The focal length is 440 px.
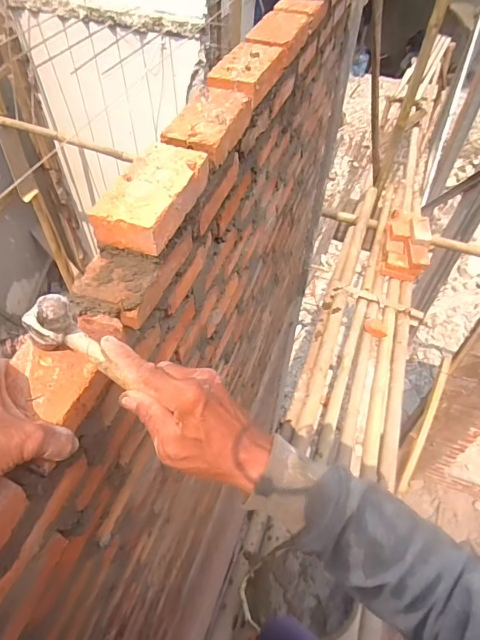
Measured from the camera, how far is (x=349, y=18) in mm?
1171

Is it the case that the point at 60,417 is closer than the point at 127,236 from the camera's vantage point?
Yes

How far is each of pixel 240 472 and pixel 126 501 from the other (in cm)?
30.3

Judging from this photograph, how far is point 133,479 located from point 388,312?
1.458m

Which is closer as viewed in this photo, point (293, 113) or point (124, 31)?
point (293, 113)

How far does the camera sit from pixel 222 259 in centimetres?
70.6

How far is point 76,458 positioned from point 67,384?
0.079 metres

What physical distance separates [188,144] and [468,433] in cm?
251.9

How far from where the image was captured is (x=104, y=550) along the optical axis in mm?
556

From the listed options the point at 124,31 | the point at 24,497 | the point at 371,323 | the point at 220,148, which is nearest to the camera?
the point at 24,497

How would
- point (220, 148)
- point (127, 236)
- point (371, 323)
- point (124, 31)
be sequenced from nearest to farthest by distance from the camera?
point (127, 236), point (220, 148), point (371, 323), point (124, 31)

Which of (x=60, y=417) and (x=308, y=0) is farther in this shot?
(x=308, y=0)

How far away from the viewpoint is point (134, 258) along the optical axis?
1.570ft

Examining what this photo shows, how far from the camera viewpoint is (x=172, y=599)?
1.076 metres

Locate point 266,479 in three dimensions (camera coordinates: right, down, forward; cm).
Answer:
(2.1, 12.7, 34.9)

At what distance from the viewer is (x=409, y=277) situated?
72.83 inches

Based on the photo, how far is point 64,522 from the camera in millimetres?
432

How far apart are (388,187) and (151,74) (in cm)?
148.5

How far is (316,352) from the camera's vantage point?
5.698ft

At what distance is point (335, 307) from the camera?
5.935 ft

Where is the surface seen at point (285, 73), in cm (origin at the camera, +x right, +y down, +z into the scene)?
(7.7, -42.0, 74.7)

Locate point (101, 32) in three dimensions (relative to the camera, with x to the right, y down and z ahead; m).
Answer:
(-0.757, -1.569, 2.396)

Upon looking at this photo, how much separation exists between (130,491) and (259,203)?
551 mm
